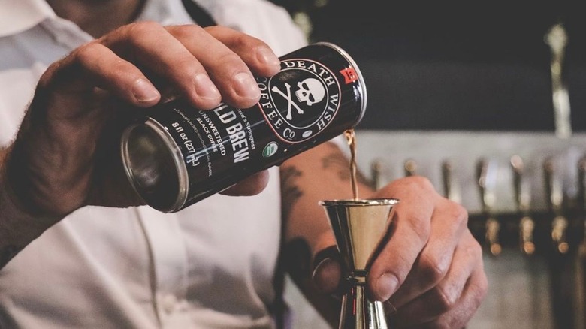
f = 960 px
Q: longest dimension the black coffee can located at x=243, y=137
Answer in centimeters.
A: Probably 12.8 centimeters.
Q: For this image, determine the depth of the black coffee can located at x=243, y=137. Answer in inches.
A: Looks like 18.7 inches.
